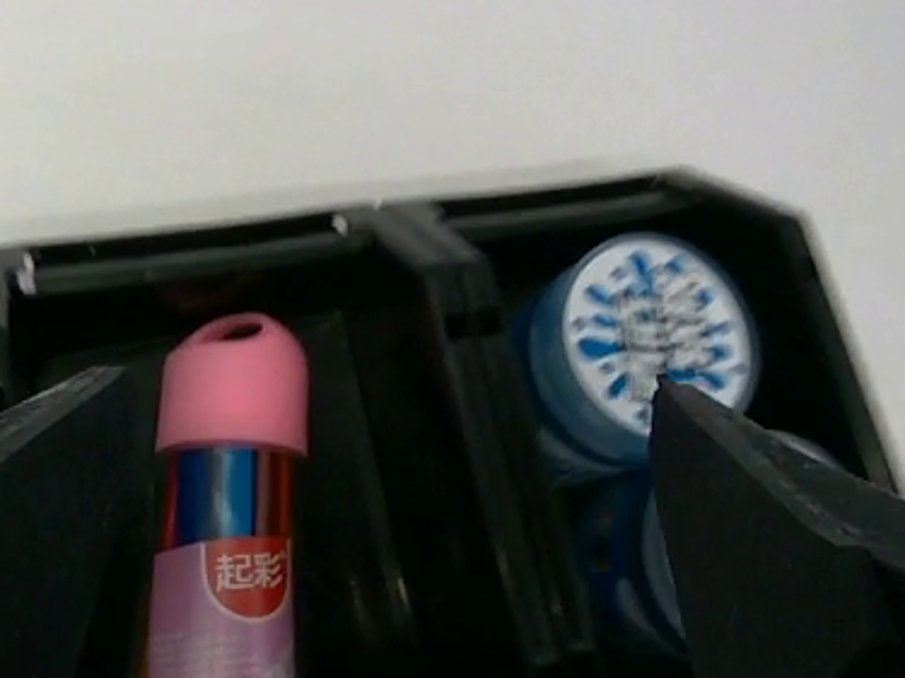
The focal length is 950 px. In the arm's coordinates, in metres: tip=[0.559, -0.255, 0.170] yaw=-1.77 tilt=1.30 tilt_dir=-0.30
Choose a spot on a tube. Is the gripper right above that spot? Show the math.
Tube: at (230, 587)
Where the gripper would land: (261, 517)
Gap right in the picture ≈ -0.007 m
Gap up in the picture ≈ -0.018 m
Picture right, in the arm's axes = (cos(yaw), sin(yaw)) = (cos(-1.77), sin(-1.77)) = (-0.198, -0.980)
Picture up, in the arm's axes = (-sin(yaw), cos(yaw)) = (0.980, -0.198)
Move = gap right × picture right + gap up × picture up = -0.007 × (-0.198, -0.980) + (-0.018) × (0.980, -0.198) = (-0.016, 0.010) m
New position = tip + move = (0.559, -0.255) + (-0.016, 0.010) = (0.543, -0.245) m
Length of the move = √((-0.016)² + 0.010²) = 0.019 m
Lined up (within 0.02 m)? 0.019 < 0.02, so yes
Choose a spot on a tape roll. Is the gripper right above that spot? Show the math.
Tape roll: at (643, 329)
Where the gripper would land: (261, 517)
Gap right in the picture ≈ 0.101 m
Gap up in the picture ≈ 0.055 m
Picture right, in the arm's axes = (cos(yaw), sin(yaw)) = (cos(-1.77), sin(-1.77)) = (-0.198, -0.980)
Picture up, in the arm's axes = (-sin(yaw), cos(yaw)) = (0.980, -0.198)
Move = gap right × picture right + gap up × picture up = 0.101 × (-0.198, -0.980) + 0.055 × (0.980, -0.198) = (0.034, -0.110) m
New position = tip + move = (0.559, -0.255) + (0.034, -0.110) = (0.593, -0.365) m
Length of the move = √(0.034² + (-0.110)²) = 0.115 m
Lined up (within 0.02 m)? 0.115 ≥ 0.02, so no
